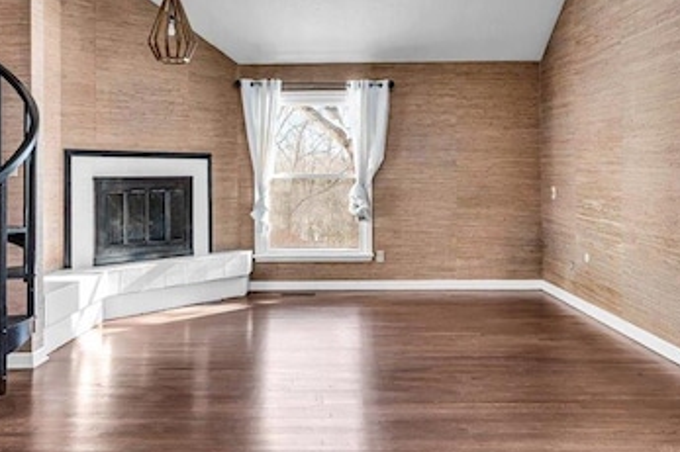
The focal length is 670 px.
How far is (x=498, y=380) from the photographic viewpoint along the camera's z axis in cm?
401

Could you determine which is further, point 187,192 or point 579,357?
point 187,192

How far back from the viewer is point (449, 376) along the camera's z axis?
4.08 m

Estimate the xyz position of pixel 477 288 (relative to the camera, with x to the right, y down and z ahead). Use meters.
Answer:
(1.46, 0.66, 7.19)

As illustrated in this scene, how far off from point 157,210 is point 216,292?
0.99 meters

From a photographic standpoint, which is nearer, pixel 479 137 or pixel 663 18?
pixel 663 18

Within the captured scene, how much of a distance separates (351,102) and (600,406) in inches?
170

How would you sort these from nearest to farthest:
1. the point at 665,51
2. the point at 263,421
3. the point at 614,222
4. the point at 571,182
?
1. the point at 263,421
2. the point at 665,51
3. the point at 614,222
4. the point at 571,182

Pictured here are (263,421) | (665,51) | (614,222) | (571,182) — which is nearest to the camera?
(263,421)

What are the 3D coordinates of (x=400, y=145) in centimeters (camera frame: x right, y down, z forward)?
(65, -87, 713)

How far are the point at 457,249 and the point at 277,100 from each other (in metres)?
2.49

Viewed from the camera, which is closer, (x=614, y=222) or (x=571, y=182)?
(x=614, y=222)

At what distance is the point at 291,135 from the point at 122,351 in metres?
3.30

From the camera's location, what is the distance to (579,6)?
19.3ft

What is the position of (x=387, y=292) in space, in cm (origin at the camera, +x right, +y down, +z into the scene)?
(49, 69, 708)

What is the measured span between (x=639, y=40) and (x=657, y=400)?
253cm

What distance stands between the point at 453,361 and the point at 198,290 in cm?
292

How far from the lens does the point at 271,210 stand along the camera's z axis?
286 inches

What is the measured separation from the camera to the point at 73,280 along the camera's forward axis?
507 centimetres

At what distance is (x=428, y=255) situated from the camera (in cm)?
720

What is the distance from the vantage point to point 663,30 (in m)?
4.36

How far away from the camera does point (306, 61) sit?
7.05m

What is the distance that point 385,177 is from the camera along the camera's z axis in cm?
716
